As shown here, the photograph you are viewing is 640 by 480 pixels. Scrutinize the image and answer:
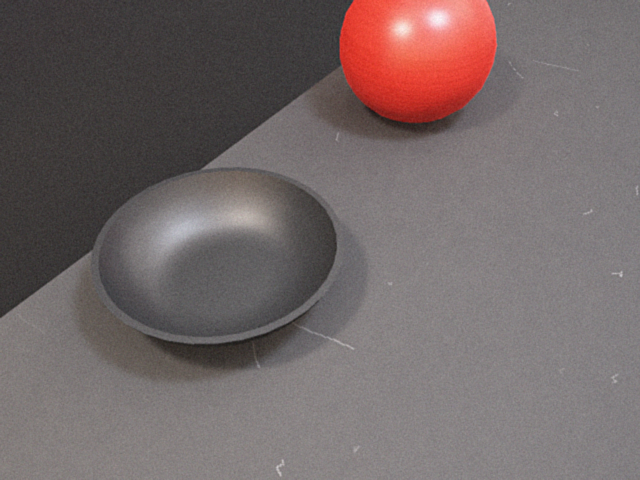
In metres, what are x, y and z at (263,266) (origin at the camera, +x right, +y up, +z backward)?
(-0.025, -0.012, -0.281)

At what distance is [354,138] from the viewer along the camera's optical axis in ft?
1.18

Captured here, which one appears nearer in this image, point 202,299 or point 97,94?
point 202,299

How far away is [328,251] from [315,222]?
0.065 feet

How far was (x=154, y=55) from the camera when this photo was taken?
475 millimetres

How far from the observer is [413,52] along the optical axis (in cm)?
31.5

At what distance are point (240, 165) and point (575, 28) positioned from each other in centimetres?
27.2

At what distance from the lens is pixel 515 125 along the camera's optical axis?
36.6 cm

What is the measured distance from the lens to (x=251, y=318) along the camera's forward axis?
26.0cm

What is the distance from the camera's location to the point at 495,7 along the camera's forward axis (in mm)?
479

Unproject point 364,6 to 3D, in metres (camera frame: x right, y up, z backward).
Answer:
(0.023, 0.119, -0.328)

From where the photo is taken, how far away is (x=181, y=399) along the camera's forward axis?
23.8 cm

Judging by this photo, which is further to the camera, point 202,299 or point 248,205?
point 248,205

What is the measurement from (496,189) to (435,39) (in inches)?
3.15

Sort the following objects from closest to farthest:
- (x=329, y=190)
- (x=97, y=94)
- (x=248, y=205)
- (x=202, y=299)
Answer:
(x=202, y=299)
(x=248, y=205)
(x=329, y=190)
(x=97, y=94)

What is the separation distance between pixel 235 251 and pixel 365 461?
11.2 cm

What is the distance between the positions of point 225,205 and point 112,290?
7.0cm

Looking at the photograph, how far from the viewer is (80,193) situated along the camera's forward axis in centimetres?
46.8

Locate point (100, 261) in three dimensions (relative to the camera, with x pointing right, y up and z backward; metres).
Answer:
(-0.087, -0.009, -0.256)

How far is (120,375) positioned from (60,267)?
0.867ft

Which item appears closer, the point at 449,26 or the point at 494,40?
the point at 449,26

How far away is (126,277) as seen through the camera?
266 mm

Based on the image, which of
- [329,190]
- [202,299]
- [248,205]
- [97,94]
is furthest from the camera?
[97,94]
